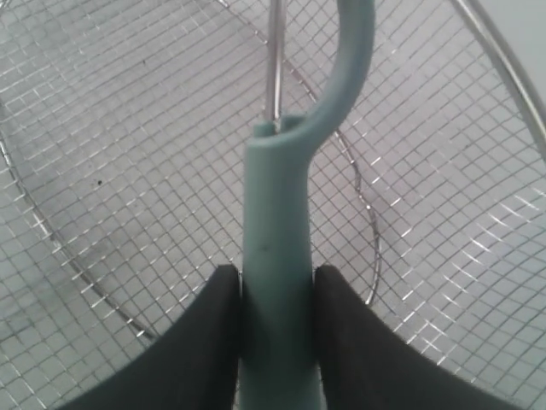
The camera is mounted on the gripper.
Prompt: What depth would a depth sensor at the camera report for the point at (336, 143) in cm? No need to be exact.
Response: 20 cm.

Prompt: Say which is nearer to the lens: the point at (486, 358) or the point at (333, 324).
Response: The point at (333, 324).

Prompt: So how far is the point at (333, 324) from the point at (312, 178) in cm? No need to be exact.
Response: 11 cm.

